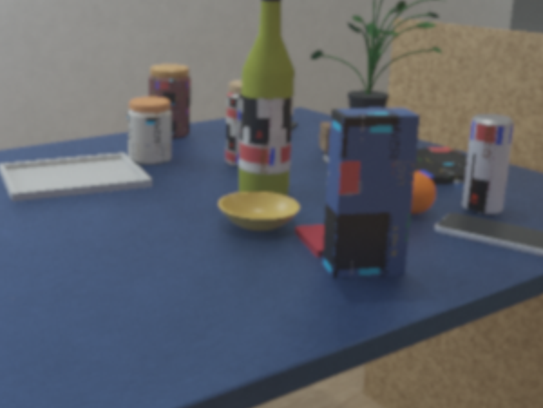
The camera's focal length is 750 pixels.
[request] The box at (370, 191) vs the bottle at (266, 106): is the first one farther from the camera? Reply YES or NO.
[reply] NO.
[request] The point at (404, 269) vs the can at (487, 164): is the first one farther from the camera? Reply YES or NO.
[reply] NO.
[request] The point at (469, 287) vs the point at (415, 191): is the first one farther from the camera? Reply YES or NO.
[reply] NO.
